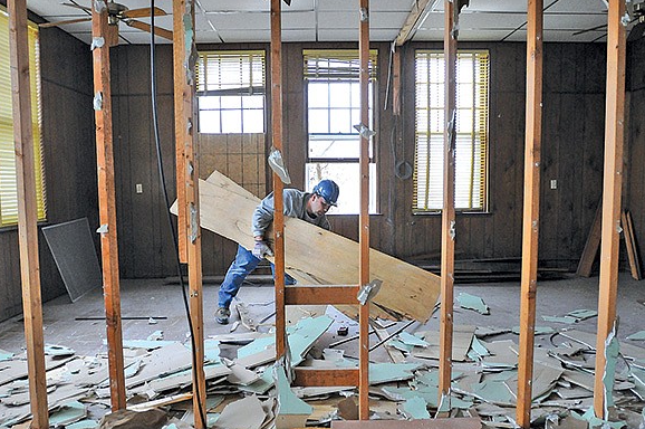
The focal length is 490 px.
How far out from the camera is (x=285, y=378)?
2.43m

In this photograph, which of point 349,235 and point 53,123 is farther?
point 349,235

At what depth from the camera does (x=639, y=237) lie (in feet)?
20.8

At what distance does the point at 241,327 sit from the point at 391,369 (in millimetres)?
1580

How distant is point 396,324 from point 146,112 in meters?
4.38

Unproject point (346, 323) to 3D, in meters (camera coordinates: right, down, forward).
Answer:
(0.22, 0.98, 4.41)

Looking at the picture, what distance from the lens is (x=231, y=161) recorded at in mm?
6474

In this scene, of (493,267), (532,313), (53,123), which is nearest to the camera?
(532,313)

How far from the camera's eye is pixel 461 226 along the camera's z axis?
6629 mm

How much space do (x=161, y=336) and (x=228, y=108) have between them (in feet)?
11.3

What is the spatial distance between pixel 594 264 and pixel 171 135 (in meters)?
5.93

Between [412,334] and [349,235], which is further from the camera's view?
[349,235]

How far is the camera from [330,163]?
654cm

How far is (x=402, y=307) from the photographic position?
3656mm

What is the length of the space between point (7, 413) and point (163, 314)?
2.10m

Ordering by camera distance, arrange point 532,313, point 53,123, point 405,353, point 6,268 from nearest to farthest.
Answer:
point 532,313 < point 405,353 < point 6,268 < point 53,123

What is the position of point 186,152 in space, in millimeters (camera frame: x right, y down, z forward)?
(-633, -289, 2280)

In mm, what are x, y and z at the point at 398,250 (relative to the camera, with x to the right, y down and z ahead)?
(1034, 491, 6601)

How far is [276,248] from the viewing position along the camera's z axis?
2368 millimetres

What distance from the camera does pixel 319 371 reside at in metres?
2.52

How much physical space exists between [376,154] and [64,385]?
4.63 metres

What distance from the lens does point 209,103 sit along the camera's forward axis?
6.46 m

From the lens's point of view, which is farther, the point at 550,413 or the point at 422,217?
the point at 422,217
